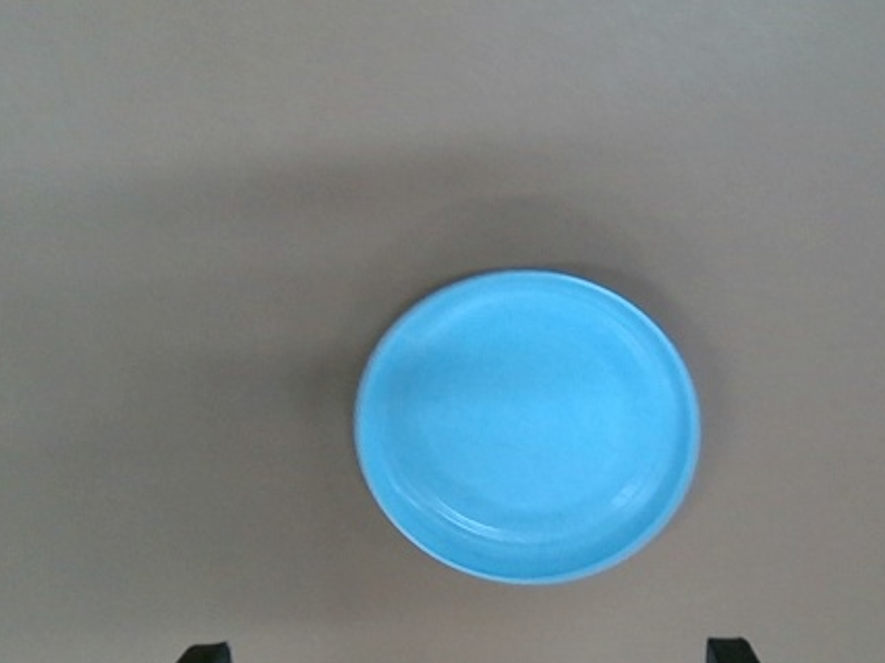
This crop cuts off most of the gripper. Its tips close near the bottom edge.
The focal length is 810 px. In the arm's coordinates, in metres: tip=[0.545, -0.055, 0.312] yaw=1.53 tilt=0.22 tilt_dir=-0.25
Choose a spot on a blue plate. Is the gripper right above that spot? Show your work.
Blue plate: pixel (529, 431)
Going straight down, the gripper lands at: (521, 295)
Error right in the picture ≈ 0.004 m
Error up in the picture ≈ -0.087 m
Picture right, in the arm's axes = (cos(yaw), sin(yaw)) = (cos(1.53), sin(1.53)) = (0.041, 0.999)
Picture up, in the arm's axes = (-sin(yaw), cos(yaw)) = (-0.999, 0.041)
Move = error right * picture right + error up * picture up = 0.004 * (0.041, 0.999) + (-0.087) * (-0.999, 0.041) = (0.087, 0.000) m
New position = tip + move = (0.545, -0.055) + (0.087, 0.000) = (0.632, -0.055) m
Distance to move = sqrt(0.087^2 + 0.000^2) = 0.087 m
Lined up (within 0.02 m)? 0.087 >= 0.02, so no
